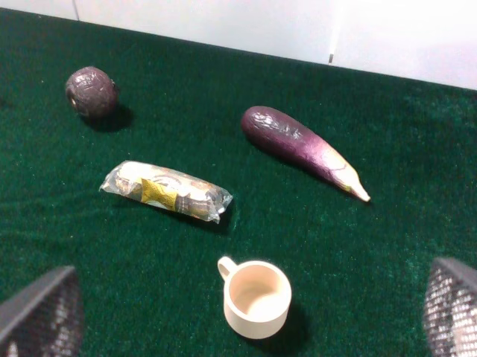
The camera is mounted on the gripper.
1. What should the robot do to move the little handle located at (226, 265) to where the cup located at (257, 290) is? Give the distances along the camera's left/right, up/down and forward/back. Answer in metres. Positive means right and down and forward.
(+0.028, +0.024, +0.011)
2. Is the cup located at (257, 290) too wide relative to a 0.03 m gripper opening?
yep
